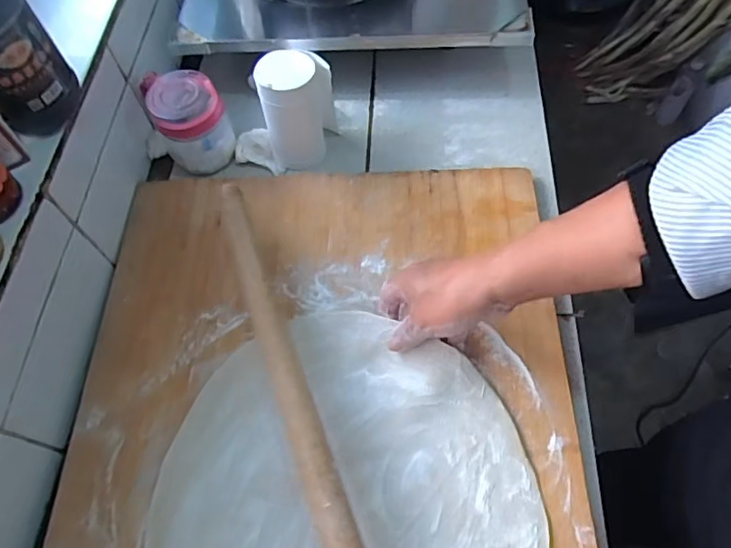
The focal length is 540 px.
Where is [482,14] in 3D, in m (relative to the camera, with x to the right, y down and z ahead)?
(0.141, -0.313, 0.647)

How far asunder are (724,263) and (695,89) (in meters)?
1.434

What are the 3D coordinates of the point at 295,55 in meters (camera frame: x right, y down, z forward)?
(-0.075, -0.235, 0.578)

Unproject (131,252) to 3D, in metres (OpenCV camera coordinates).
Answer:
(-0.264, -0.024, 0.606)

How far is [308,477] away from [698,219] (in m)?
0.322

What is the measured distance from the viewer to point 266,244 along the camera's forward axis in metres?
0.598

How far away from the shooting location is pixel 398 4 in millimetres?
664

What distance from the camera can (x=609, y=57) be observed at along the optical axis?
1.637 metres

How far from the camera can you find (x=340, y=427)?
489 mm

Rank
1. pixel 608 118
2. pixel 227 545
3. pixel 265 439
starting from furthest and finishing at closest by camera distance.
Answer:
pixel 608 118
pixel 265 439
pixel 227 545

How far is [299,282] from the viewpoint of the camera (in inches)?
22.43

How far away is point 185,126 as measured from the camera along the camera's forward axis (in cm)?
59.1

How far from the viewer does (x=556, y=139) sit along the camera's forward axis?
1.675 meters

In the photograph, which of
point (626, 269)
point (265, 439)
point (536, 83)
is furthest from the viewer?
point (536, 83)

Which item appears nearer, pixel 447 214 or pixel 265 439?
pixel 265 439

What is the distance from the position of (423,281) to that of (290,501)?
22.4cm

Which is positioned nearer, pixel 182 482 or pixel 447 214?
pixel 182 482

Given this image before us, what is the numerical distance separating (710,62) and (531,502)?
1465 millimetres

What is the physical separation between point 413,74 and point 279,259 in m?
0.338

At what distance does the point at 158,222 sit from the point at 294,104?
0.205 meters

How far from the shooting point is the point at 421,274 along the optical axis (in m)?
0.453

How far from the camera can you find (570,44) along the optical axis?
1.853 meters

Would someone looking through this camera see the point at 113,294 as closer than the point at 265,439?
No
